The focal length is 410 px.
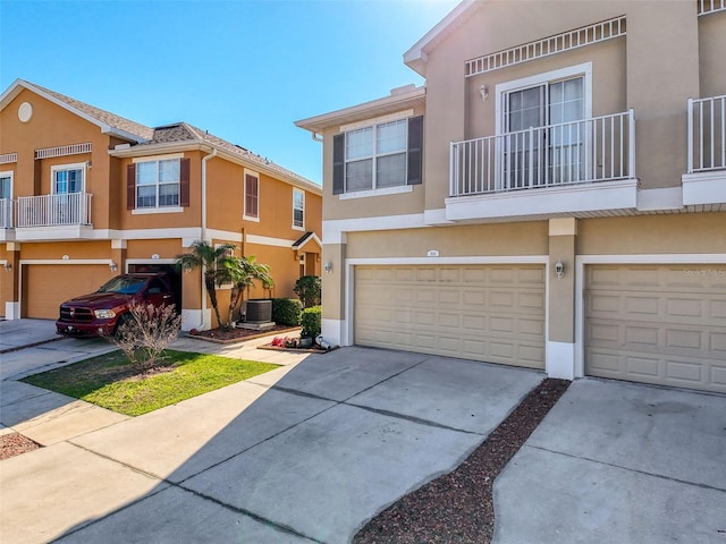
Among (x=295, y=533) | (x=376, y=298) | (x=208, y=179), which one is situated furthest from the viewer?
(x=208, y=179)

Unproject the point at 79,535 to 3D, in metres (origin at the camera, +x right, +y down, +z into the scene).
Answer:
(-2.41, 2.24, 3.45)

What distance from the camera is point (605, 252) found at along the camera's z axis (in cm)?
744

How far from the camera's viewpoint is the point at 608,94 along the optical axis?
7316mm

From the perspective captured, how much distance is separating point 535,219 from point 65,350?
473 inches

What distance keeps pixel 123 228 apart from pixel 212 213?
3.51 meters

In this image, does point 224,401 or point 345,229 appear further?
point 345,229

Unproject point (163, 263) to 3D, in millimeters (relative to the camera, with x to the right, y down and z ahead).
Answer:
(-6709, -287, 13656)

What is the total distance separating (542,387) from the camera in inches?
285

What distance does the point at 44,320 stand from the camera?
1562 centimetres

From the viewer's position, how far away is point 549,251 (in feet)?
25.8

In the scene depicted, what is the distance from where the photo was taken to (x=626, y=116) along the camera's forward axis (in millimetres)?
6918

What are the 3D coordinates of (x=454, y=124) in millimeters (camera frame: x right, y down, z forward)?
(1921, -3114, 8523)

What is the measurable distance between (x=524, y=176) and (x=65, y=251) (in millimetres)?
16306

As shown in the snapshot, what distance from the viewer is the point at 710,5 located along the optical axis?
6.56 m

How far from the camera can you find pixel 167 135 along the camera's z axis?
577 inches

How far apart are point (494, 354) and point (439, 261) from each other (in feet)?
7.78

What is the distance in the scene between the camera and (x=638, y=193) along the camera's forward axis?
6.65m

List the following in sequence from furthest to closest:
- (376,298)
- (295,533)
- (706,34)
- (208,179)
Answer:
(208,179) → (376,298) → (706,34) → (295,533)

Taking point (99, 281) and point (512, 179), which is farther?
point (99, 281)

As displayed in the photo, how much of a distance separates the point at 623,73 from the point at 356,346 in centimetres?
811

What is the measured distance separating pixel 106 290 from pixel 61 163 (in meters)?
6.39

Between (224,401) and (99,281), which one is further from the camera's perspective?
(99,281)
